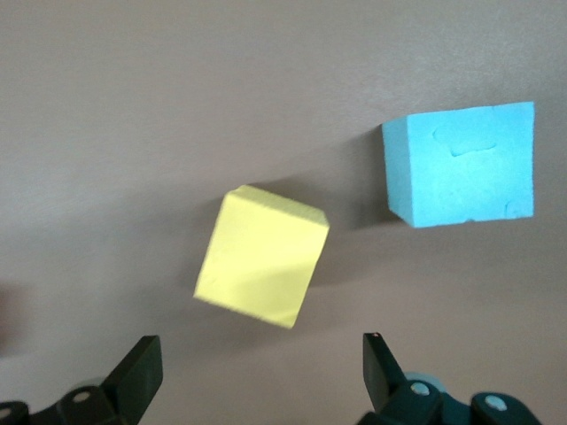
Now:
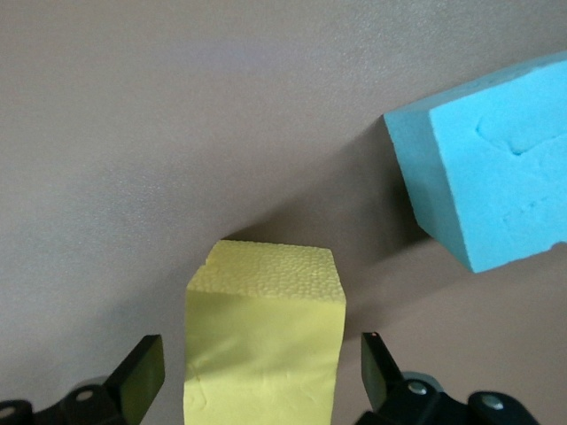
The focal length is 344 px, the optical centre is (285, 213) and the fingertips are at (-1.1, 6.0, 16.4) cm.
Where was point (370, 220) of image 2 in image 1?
[357, 197]
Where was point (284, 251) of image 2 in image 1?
[291, 201]
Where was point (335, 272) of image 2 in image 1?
[325, 219]
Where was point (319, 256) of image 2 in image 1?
[315, 210]
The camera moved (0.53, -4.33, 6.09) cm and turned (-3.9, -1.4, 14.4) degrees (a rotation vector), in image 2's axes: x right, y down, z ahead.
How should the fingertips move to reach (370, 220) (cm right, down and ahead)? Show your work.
In image 1: (357, 197)
Lens distortion: small
Without the rotation = (357, 197) rotated by (3.9, 1.4, -14.4) degrees = (357, 155)
Shift in y = 155 - 220 = -65 px
Pixels from centre = 155 - 213 = -58 px
Depth = (focal length * move down - pixels from centre * move ahead) / shift = (344 * (-4.33) - (-58) * 6.09) / (-65) = (-1489.52 - (-353.22)) / (-65) = -1136.3 / (-65) = 17.5 cm
Right of the camera = (x - centre x) * depth / focal length = (370 - 285) * 17.5 / 344 = 4.3 cm
Down from the camera = (y - centre y) * depth / focal length = (220 - 213) * 17.5 / 344 = 0.4 cm
From the fingertips = (right, down, depth) - fingertips = (4.3, 0.4, 17.5) - (-1.1, 6.0, 16.4) = (5.4, -5.6, 1.1) cm
Would closing now pinch that exact spot? no
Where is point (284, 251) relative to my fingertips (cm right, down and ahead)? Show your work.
In image 1: (291, 201)
Lens distortion: small
Without the rotation = (291, 201) rotated by (3.9, 1.4, -14.4) degrees = (293, 176)
Shift in y = 176 - 251 = -75 px
Pixels from centre = 176 - 213 = -37 px
Depth = (focal length * move down - pixels from centre * move ahead) / shift = (344 * (-4.33) - (-37) * 6.09) / (-75) = (-1489.52 - (-225.33)) / (-75) = -1264.19 / (-75) = 16.9 cm
Right of the camera = (x - centre x) * depth / focal length = (284 - 285) * 16.9 / 344 = 0.0 cm
Down from the camera = (y - centre y) * depth / focal length = (251 - 213) * 16.9 / 344 = 1.9 cm
From the fingertips = (right, down, depth) - fingertips = (0.0, 1.9, 16.9) - (-1.1, 6.0, 16.4) = (1.1, -4.1, 0.5) cm
Would closing now pinch that exact spot? no
